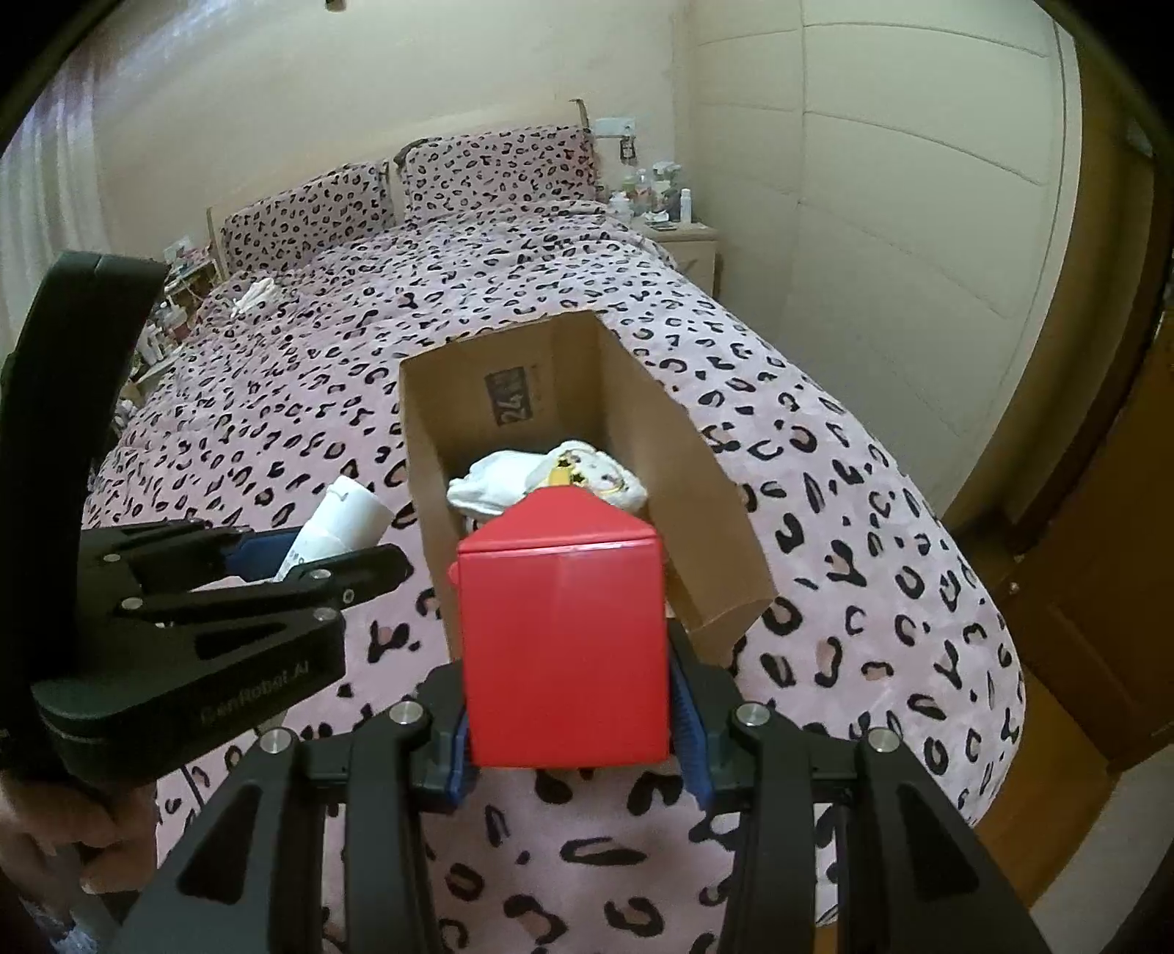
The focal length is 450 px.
To move the small bedside stand at <690, 243> onto the spot where the red house-shaped box at <560, 584> is, which way and how far in camera left/right, up/down and forward/back? Use cm. Count right and up and forward as positive.
-43.5, -101.7, -138.6
Is the red house-shaped box at <560, 584> narrow enough for the robot's fingers, which open to 8 cm?
yes
Take the red house-shaped box at <560, 584> as the reference point: in the frame, is the brown cardboard box at <536, 385> up or down from it?
up
To reach the brown cardboard box at <536, 385>, which is stationary, would the small bedside stand at <690, 243> move closer to the camera or farther from the camera?
closer
